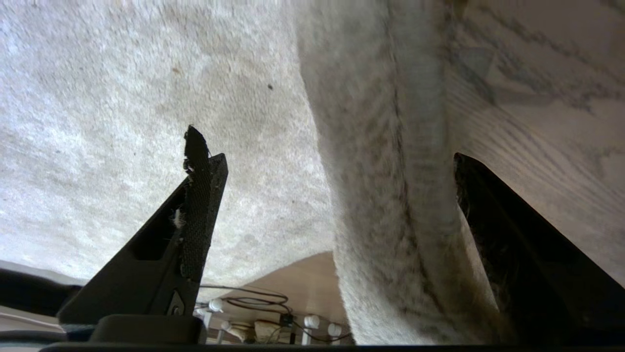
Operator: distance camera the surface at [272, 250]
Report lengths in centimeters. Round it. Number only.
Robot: 59
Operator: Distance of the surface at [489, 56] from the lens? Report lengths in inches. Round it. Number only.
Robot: 9
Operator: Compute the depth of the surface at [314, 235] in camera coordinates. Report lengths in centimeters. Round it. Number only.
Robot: 50
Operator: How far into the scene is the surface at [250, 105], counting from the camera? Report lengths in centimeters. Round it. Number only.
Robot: 28
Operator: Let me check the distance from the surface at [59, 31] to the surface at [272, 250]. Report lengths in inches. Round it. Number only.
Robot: 18
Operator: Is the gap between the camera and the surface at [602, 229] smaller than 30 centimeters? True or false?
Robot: false
